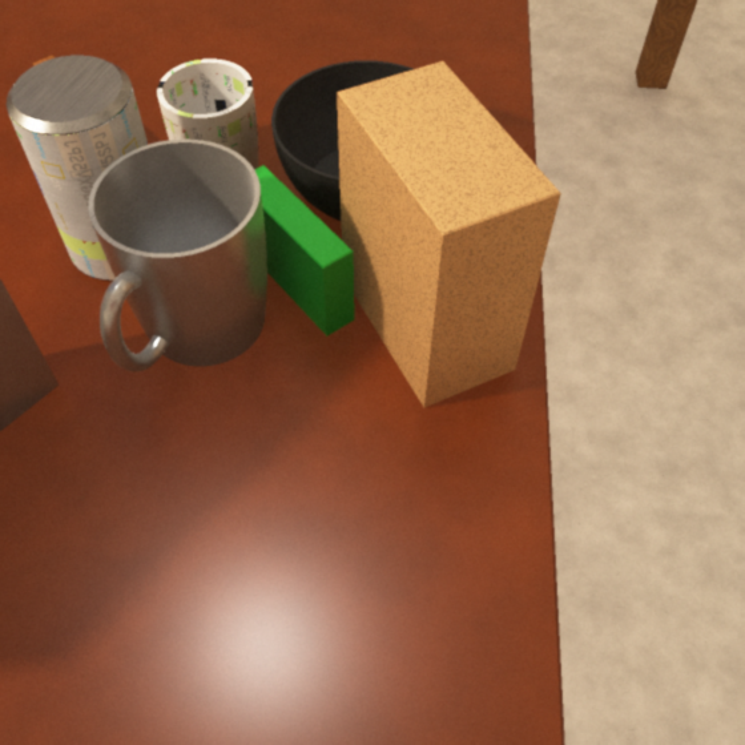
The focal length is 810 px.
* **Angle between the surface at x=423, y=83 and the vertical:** 90 degrees
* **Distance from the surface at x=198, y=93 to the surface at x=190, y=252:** 21.5 cm
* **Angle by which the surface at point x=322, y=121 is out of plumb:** 24 degrees
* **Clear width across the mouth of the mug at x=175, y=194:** 8.2 cm
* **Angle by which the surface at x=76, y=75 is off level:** 0 degrees
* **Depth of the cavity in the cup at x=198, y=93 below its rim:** 6.2 cm
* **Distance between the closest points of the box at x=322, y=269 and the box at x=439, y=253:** 0.8 cm
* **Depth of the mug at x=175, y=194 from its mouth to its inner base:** 10.0 cm
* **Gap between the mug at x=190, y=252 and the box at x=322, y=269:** 0.8 cm
